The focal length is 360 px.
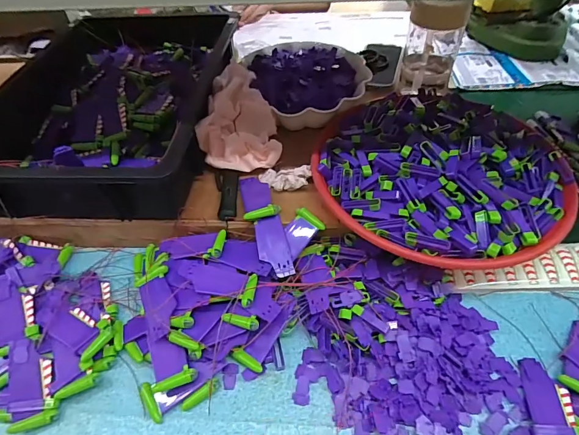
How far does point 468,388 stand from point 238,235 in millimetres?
310

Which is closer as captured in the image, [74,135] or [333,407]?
[333,407]

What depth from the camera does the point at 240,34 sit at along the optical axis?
0.96 meters

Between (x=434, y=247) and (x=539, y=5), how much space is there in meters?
0.74

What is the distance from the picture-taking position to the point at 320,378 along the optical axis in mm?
393

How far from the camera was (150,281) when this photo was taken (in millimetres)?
436

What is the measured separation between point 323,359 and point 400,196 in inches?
8.13

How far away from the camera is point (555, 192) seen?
43.5 centimetres

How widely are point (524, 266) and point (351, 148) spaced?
259mm

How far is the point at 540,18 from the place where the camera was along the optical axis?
0.80 m

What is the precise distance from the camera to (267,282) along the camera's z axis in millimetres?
431

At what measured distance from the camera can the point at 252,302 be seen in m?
0.41

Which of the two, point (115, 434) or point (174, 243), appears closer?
point (115, 434)

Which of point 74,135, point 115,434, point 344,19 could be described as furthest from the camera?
point 344,19

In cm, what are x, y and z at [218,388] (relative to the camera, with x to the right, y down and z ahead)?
(-7.5, 18.2, 38.9)

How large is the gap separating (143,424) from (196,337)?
3.82 inches

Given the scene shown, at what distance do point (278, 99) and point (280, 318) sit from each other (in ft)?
1.01

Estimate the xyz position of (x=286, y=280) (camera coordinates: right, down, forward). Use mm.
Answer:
(-4, 75, 434)

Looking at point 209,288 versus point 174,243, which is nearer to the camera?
point 209,288

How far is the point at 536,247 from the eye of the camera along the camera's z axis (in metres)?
0.39

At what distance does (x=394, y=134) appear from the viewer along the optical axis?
1.628ft

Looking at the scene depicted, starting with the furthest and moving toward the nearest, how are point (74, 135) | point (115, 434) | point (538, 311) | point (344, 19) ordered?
point (344, 19)
point (74, 135)
point (538, 311)
point (115, 434)

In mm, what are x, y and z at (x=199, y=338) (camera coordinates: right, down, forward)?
(-97, 130, 392)
